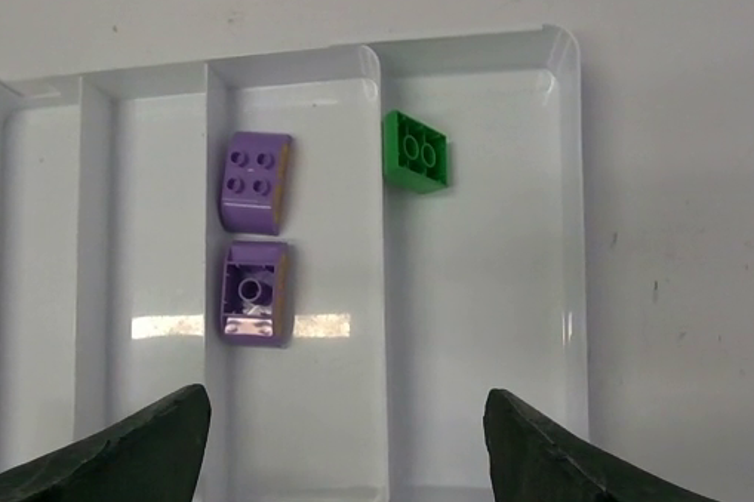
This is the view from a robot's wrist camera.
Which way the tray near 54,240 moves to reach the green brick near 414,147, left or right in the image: right.
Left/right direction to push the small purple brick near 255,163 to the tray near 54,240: left.
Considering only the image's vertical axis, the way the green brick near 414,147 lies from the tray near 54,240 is up.
